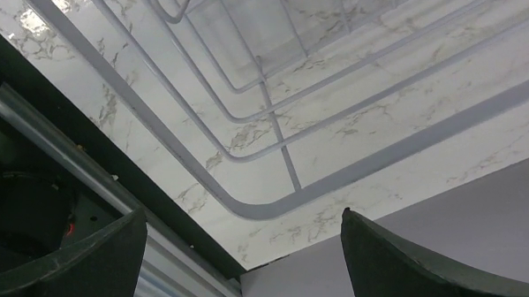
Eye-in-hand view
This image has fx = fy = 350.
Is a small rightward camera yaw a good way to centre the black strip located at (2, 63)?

no

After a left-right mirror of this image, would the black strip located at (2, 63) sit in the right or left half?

right

